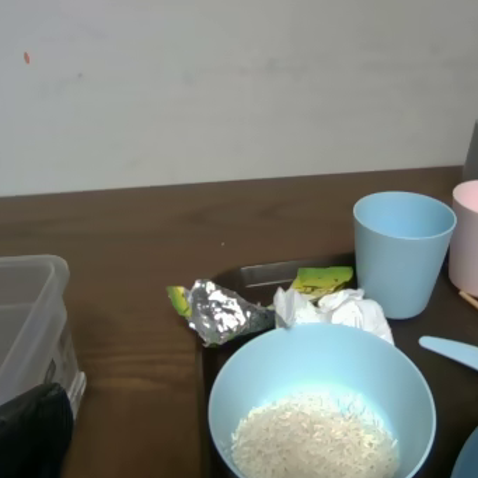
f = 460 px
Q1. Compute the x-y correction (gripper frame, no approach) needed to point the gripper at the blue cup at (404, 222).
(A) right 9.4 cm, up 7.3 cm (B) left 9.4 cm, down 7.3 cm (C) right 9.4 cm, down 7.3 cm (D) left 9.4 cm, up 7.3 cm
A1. C

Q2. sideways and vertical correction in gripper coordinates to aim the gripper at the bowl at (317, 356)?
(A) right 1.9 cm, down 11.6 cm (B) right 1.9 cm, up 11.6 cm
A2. A

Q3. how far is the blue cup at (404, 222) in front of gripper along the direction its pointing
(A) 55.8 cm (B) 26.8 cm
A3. B

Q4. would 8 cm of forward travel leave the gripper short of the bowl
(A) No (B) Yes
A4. B

